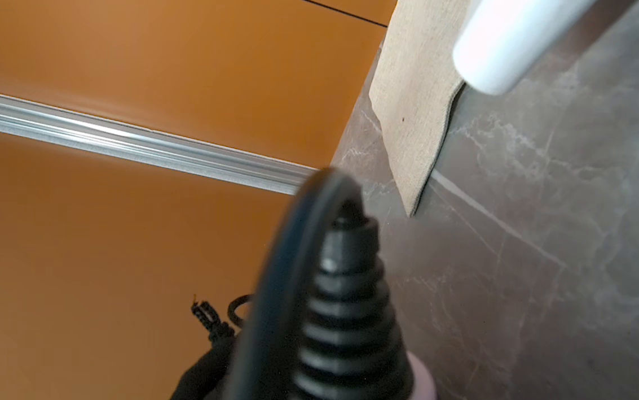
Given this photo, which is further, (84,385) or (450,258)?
(84,385)

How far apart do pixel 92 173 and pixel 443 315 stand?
0.672 m

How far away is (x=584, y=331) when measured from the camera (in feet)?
0.332

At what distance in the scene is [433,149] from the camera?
217mm

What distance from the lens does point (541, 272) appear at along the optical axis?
0.121 metres

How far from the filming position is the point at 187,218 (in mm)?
676

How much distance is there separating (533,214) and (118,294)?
61.8 centimetres

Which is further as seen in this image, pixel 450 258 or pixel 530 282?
pixel 450 258

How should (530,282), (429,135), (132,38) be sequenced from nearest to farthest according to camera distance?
1. (530,282)
2. (429,135)
3. (132,38)

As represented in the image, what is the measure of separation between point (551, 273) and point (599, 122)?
46mm

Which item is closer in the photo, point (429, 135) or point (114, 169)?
point (429, 135)

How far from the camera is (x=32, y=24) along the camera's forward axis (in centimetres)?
53.9

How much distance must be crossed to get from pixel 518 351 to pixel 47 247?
0.682 m

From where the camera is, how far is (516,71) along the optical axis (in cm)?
9.6

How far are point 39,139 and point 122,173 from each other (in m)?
0.144

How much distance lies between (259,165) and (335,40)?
0.296m

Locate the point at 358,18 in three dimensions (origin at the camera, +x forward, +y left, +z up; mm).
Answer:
(464, -50, 211)

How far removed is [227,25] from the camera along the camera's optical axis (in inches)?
19.63

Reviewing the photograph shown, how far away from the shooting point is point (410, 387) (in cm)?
7.0

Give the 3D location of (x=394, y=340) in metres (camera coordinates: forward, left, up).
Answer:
(0.070, -0.014, -0.024)

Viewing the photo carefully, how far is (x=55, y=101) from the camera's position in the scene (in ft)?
2.183

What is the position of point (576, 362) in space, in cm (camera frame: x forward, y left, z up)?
(10.2, -7.3, -4.2)

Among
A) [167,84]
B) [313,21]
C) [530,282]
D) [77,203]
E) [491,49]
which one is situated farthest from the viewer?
[77,203]
